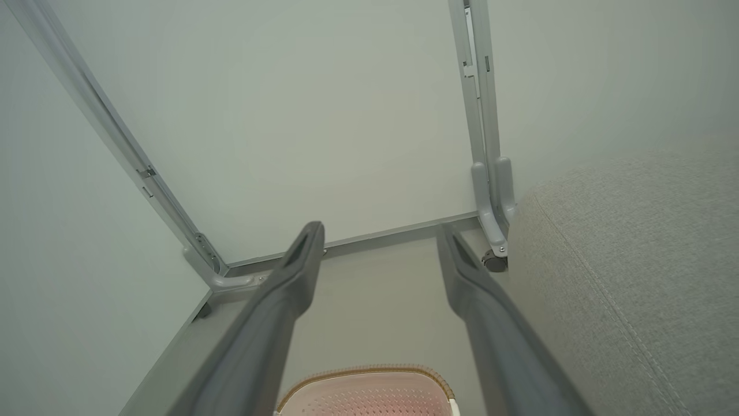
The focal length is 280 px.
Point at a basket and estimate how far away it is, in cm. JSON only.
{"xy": [364, 368], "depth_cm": 46.9}
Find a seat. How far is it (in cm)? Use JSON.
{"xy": [630, 260], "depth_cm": 27.2}
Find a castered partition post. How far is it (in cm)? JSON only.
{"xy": [489, 225], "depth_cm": 80.1}
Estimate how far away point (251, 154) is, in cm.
84.3
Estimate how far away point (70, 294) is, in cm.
58.9
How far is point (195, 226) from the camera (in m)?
0.996
